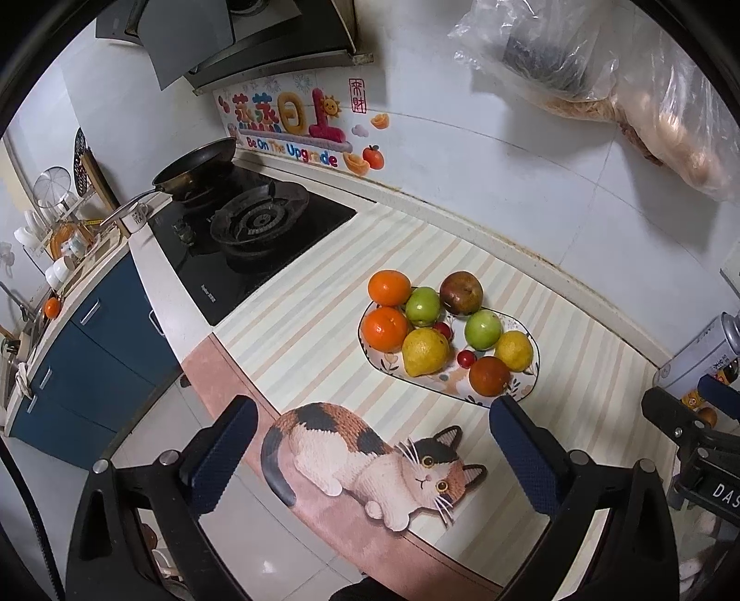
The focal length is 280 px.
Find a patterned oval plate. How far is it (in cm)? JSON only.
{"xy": [451, 380], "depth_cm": 37.5}
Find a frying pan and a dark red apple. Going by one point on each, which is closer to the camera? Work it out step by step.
Frying pan: pixel (206, 161), depth ≈ 60.1 cm
Dark red apple: pixel (461, 291), depth ≈ 37.3 cm
Compare the depths: 37.3 < 60.1
Closer to the camera: dark red apple
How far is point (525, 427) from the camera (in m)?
0.082
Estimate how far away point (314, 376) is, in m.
0.404
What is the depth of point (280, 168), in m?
0.795
